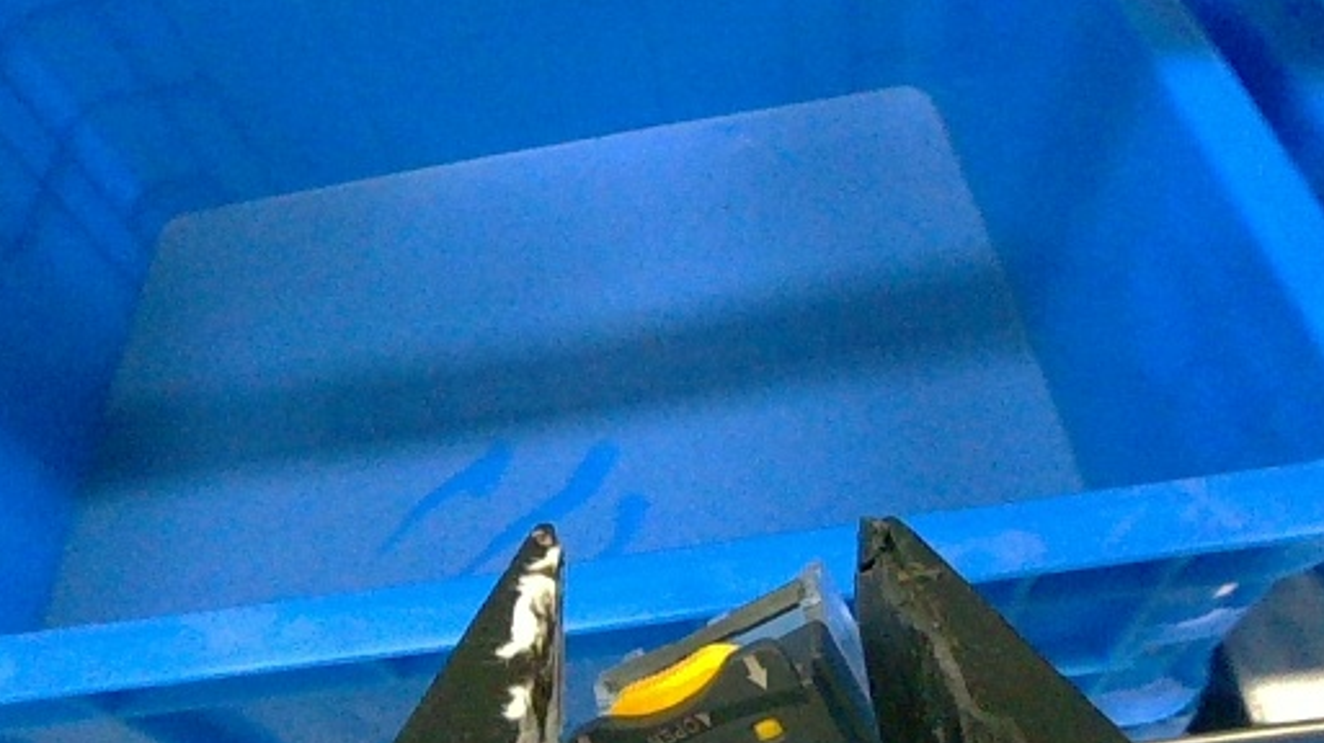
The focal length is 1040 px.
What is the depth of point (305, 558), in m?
0.41
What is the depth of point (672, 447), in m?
0.41
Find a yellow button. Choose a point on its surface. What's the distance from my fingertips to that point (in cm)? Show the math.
Where the fingertips would meet: at (720, 567), depth: about 10.0 cm
Yellow button: at (656, 692), depth: about 10.2 cm
Forward = object depth - fingertip depth = 10.2 - 10.0 = 0.2 cm
Right of the fingertips: about -0.6 cm
Down from the fingertips: about 1.3 cm
Straight-line distance = sqrt(forward^2 + right^2 + down^2) = sqrt(0.2^2 + (-0.6)^2 + 1.3^2) = 1.4 cm
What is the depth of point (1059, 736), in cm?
7.0
